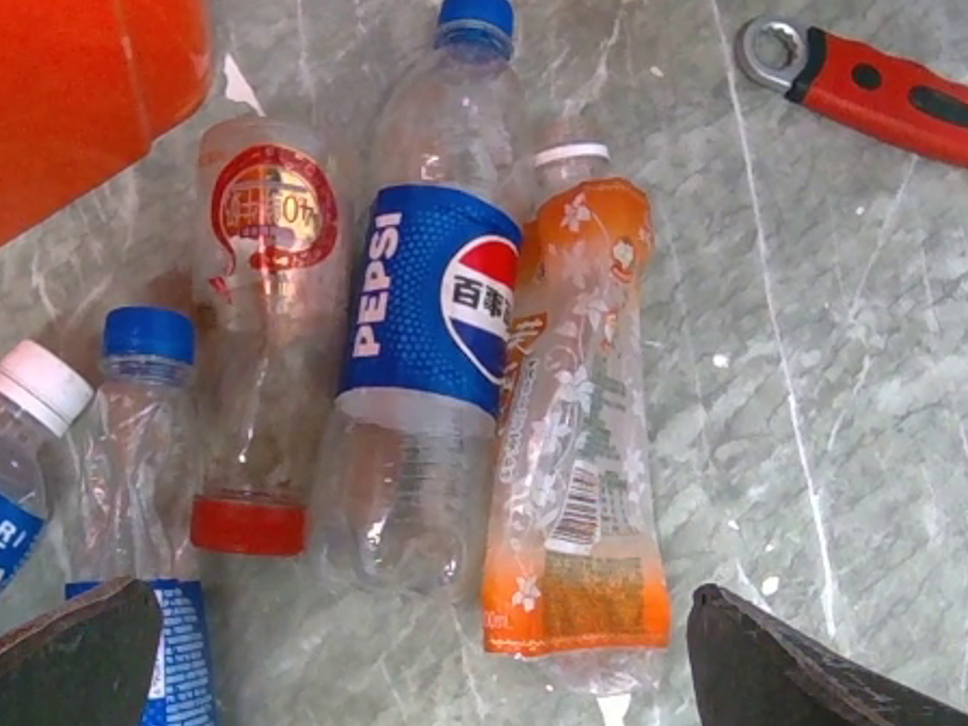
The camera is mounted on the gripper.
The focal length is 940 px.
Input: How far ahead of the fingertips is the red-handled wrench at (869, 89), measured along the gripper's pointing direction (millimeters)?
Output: 310 mm
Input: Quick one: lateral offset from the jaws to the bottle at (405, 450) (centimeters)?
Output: 1.3 cm to the left
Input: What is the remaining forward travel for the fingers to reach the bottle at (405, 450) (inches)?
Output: 5.0 in
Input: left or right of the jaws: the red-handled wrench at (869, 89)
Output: right
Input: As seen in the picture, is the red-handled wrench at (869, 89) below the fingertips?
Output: no
